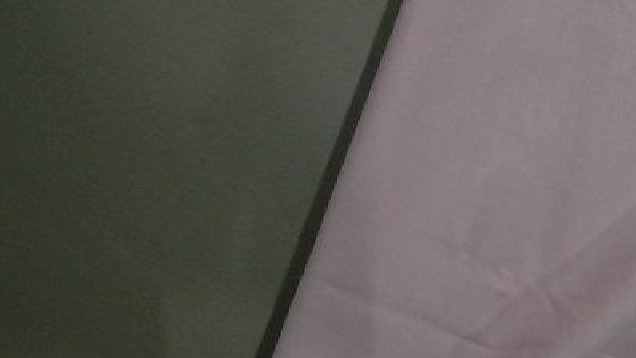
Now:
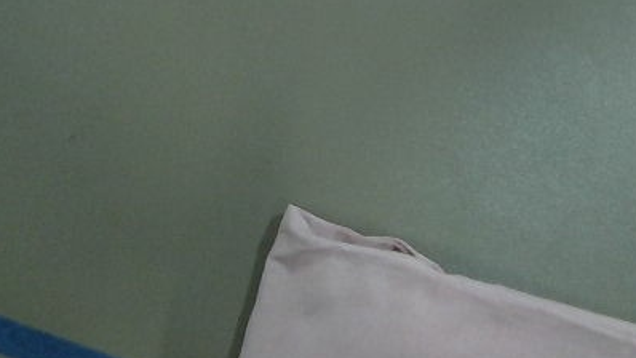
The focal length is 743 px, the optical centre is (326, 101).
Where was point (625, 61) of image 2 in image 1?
out of view
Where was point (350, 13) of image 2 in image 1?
out of view
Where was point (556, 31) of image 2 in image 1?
out of view
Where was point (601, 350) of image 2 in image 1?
out of view
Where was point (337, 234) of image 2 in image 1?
out of view
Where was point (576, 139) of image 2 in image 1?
out of view
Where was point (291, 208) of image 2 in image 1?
out of view
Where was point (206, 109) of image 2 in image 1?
out of view
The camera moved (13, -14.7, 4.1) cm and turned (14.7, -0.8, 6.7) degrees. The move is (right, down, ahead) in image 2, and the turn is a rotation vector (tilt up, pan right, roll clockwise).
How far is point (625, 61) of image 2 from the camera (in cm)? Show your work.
Same point in image 1: out of view, so can't triangulate
Estimated depth ≈ 31.7 cm
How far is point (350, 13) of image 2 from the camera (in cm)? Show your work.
Same point in image 1: out of view, so can't triangulate
Estimated depth ≈ 29.9 cm
